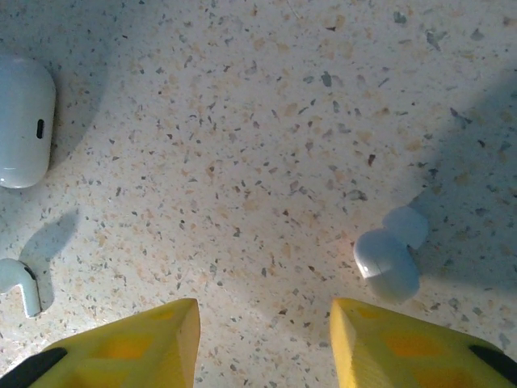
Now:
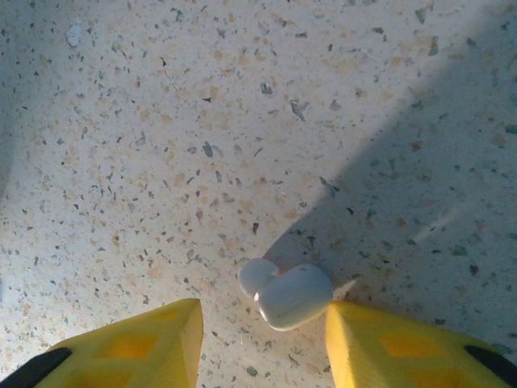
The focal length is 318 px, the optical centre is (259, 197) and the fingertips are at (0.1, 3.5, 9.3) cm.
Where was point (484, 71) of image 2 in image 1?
out of view
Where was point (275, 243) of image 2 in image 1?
[392, 176]
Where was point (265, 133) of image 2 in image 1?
[393, 63]
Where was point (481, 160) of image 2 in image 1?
out of view
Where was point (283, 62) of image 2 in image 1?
out of view
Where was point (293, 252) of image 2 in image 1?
[411, 185]
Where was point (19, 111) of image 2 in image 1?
[118, 40]
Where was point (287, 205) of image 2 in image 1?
[410, 137]
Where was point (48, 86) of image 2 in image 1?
[153, 15]
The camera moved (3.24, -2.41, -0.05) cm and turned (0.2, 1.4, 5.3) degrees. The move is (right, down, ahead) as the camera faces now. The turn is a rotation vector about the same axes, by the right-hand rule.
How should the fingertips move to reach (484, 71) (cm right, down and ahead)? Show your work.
Same point in image 1: out of view, so can't triangulate
Depth by eye ≈ 7.6 cm
Right of the camera = (x - centre x) * depth / focal length = (484 - 259) * 7.6 / 318 = 5.4 cm
Down from the camera = (y - centre y) * depth / focal length = (71 - 197) * 7.6 / 318 = -3.0 cm
From the fingertips = (right, down, depth) - fingertips = (5.4, -3.0, 7.6) - (0.1, 3.5, 9.3) = (5.3, -6.5, -1.7) cm
Would closing now pinch that exact spot? no
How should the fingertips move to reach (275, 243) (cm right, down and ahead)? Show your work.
Same point in image 1: (392, 176)
Lens distortion: small
With the camera's turn undone = (392, 176) rotated by (-0.2, -1.4, -5.3) degrees = (381, 166)
Disparity in x = 381 - 275 = 106 px
Pixels from centre = 381 - 259 = 122 px
Depth = (focal length * move right - pixels from centre * move ahead) / disparity = (318 * 3.24 - 122 * (-0.05)) / 106 = (1030.32 - (-6.1)) / 106 = 1036.42 / 106 = 9.8 cm
Right of the camera = (x - centre x) * depth / focal length = (275 - 259) * 9.8 / 318 = 0.5 cm
Down from the camera = (y - centre y) * depth / focal length = (243 - 197) * 9.8 / 318 = 1.4 cm
From the fingertips = (right, down, depth) - fingertips = (0.5, 1.4, 9.8) - (0.1, 3.5, 9.3) = (0.4, -2.1, 0.5) cm
Would closing now pinch that exact spot? maybe
